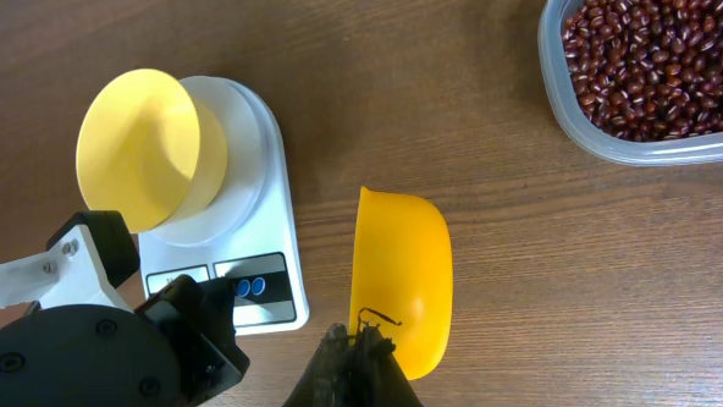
What's the depth of point (27, 198) in this frame? Answer: 443 mm
how far away is point (401, 319) from the camera in this shot Answer: 116 mm
How much larger is the depth of point (161, 113) than that of point (693, 356)? Answer: 89 mm
Less than 500 mm from the camera: is that where point (297, 241) is? Yes or no? Answer: yes
